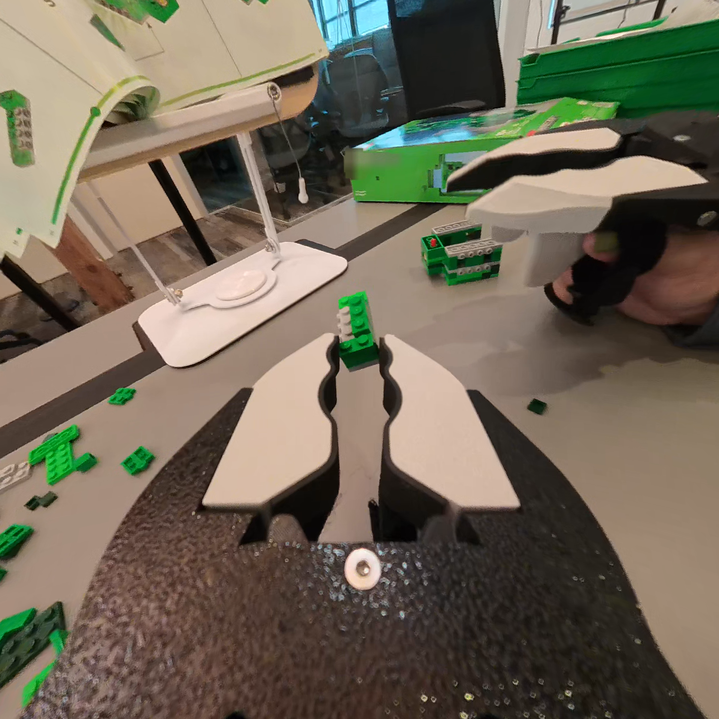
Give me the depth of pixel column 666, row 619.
11.3 cm

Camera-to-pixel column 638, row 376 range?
18.7 cm

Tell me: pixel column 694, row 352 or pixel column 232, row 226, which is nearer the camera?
Pixel column 694, row 352

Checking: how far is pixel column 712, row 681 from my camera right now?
10.1 cm

